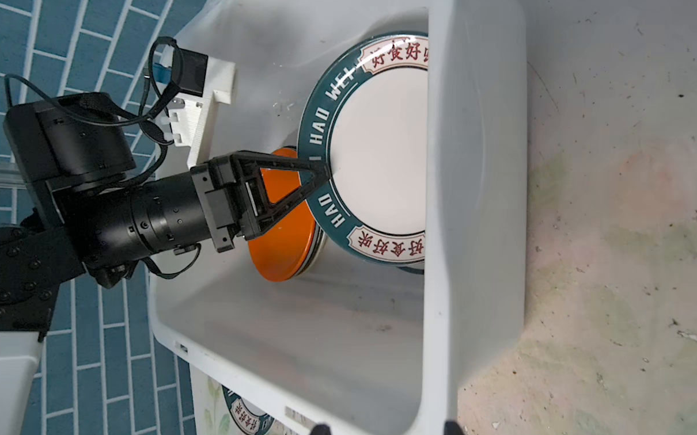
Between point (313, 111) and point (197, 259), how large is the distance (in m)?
0.26

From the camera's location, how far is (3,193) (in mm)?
754

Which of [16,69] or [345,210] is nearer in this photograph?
[345,210]

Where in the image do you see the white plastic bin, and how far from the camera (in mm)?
(439,159), 176 mm

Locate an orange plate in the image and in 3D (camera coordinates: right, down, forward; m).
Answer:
[281, 248], at (-0.078, 0.036, 0.478)

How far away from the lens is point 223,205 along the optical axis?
0.991ft

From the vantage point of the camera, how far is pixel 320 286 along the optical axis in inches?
18.33

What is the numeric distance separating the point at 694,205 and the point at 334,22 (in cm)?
31.6

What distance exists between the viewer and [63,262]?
0.931ft

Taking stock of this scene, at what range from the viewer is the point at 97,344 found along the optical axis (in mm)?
749

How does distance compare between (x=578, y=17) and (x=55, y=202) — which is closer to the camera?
(x=578, y=17)

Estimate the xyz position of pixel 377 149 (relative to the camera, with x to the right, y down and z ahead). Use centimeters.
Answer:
(2.6, -5.2, 32.0)

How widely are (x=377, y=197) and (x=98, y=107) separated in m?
0.21

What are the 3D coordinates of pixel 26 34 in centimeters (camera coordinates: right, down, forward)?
(-40.4, -21.7, 53.0)

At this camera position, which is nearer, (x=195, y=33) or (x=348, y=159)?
(x=348, y=159)

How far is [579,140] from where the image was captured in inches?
10.29

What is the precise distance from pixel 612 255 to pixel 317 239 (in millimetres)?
282

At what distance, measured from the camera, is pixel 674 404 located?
0.708 ft

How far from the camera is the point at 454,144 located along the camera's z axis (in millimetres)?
180
